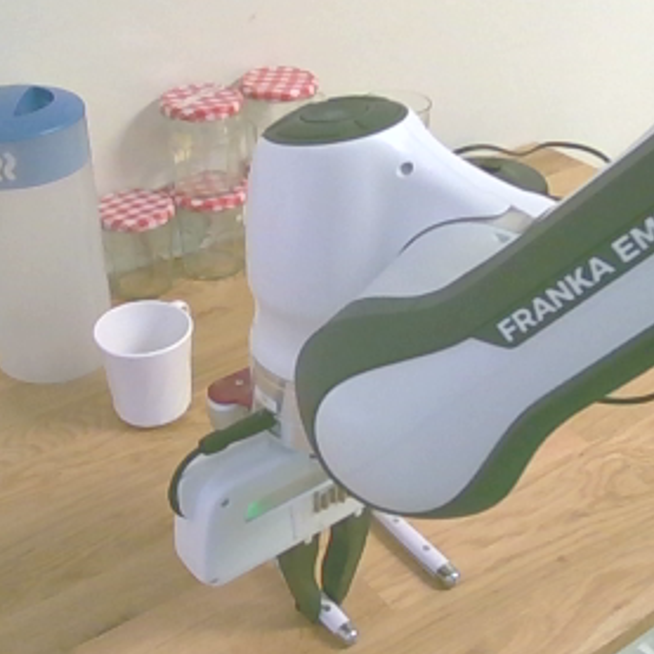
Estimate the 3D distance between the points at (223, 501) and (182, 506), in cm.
2.3
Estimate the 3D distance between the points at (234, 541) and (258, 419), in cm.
7.1
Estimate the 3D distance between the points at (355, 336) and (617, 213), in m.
0.106
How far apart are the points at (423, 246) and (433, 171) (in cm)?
3.6
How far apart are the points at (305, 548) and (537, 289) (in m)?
0.305
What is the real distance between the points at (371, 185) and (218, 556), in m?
0.221
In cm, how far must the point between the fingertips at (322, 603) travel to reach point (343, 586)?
2.4
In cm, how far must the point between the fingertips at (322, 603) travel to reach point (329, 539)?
5.2
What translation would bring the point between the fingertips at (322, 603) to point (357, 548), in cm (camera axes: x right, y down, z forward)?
2.2, -4.2, -2.7
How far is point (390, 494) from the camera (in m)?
0.362
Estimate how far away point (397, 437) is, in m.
0.343
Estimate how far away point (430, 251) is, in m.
0.392
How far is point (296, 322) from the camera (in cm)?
45.2
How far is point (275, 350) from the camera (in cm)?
47.3
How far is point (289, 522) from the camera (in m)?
0.533
